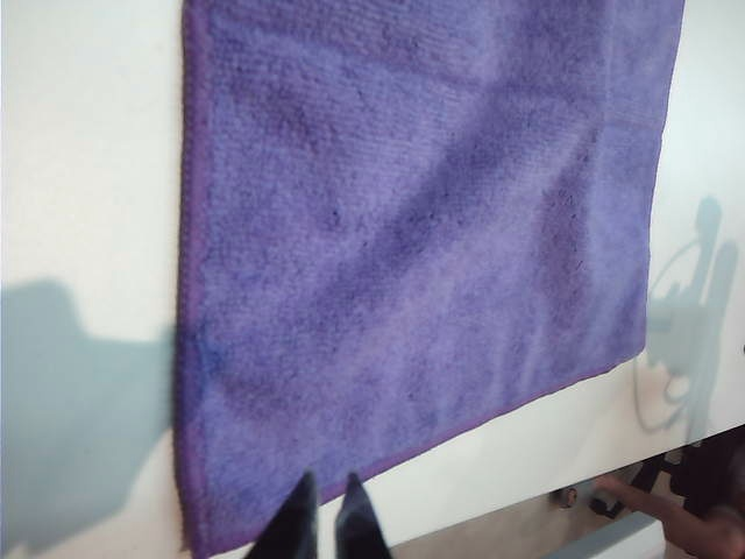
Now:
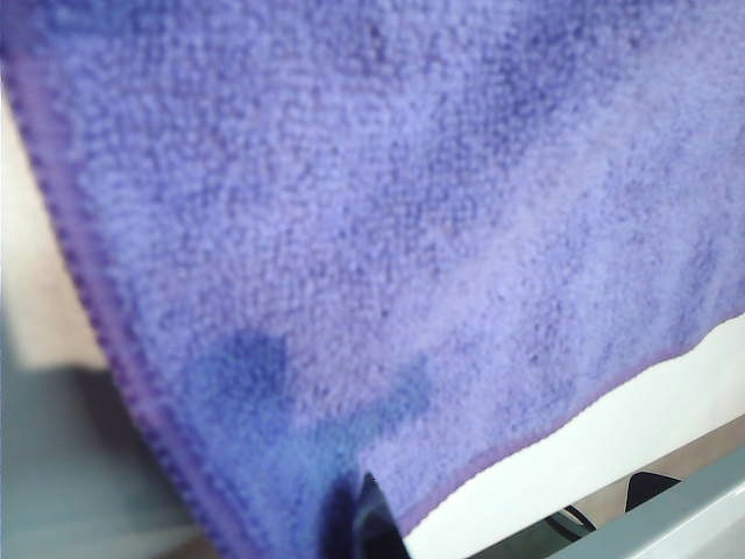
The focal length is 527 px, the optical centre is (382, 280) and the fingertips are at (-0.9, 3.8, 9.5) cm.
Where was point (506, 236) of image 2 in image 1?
[399, 314]
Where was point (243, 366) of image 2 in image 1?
[258, 371]
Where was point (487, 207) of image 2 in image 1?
[388, 296]
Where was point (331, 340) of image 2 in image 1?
[305, 362]
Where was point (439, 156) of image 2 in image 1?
[363, 269]
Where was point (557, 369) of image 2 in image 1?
[424, 404]
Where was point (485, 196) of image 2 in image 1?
[388, 290]
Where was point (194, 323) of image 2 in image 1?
[233, 338]
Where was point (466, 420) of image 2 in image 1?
[370, 432]
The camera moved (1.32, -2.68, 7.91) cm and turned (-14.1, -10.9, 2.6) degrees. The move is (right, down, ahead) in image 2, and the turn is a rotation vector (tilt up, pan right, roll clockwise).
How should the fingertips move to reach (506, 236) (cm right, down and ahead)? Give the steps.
In image 1: (399, 314)
Lens distortion: small
With the camera's turn undone = (399, 314) rotated by (14.1, 10.9, -2.6) degrees = (501, 179)
Disparity in y = 179 − 236 = -57 px
Pixels from centre = 179 − 280 = -101 px
Depth = (focal length × move down − pixels from centre × move ahead) / disparity = (527 × (-2.68) − (-101) × 7.91) / (-57) = (-1412.36 − (-798.91)) / (-57) = -613.45 / (-57) = 10.8 cm
Right of the camera = (x − centre x) × depth / focal length = (506 − 382) × 10.8 / 527 = 2.5 cm
Down from the camera = (y − centre y) × depth / focal length = (236 − 280) × 10.8 / 527 = -0.9 cm
From the fingertips = (right, down, depth) − fingertips = (2.5, -0.9, 10.8) − (-0.9, 3.8, 9.5) = (3.4, -4.7, 1.3) cm
Is that point where the fingertips would close? no
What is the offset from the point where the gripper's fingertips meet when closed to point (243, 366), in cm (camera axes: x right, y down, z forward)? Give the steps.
In image 1: (258, 371)
Lens distortion: small
With the camera's turn undone = (258, 371) rotated by (14.1, 10.9, -2.6) degrees = (363, 242)
Disparity in y = 242 − 366 = -124 px
Pixels from centre = 242 − 280 = -38 px
Depth = (focal length × move down − pixels from centre × move ahead) / disparity = (527 × (-2.68) − (-38) × 7.91) / (-124) = (-1412.36 − (-300.58)) / (-124) = -1111.78 / (-124) = 9.0 cm
Right of the camera = (x − centre x) × depth / focal length = (243 − 382) × 9.0 / 527 = -2.4 cm
Down from the camera = (y − centre y) × depth / focal length = (366 − 280) × 9.0 / 527 = 1.5 cm
From the fingertips = (right, down, depth) − fingertips = (-2.4, 1.5, 9.0) − (-0.9, 3.8, 9.5) = (-1.5, -2.3, -0.5) cm
Is that point where the fingertips would close? no
